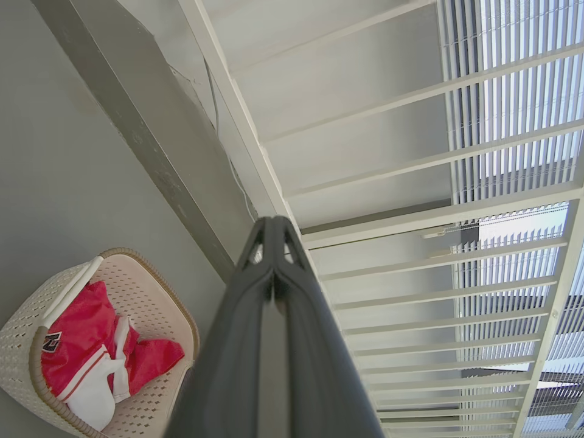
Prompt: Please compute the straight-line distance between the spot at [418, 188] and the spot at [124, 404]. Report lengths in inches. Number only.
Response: 43.2

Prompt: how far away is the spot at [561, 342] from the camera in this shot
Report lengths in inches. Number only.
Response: 58.1

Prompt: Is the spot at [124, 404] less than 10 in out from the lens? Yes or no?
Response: no

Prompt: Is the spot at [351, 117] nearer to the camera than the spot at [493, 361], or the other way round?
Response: spot at [351, 117]

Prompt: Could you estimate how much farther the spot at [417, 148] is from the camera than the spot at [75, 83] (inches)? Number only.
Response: 19.7

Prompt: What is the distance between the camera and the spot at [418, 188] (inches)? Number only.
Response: 45.4

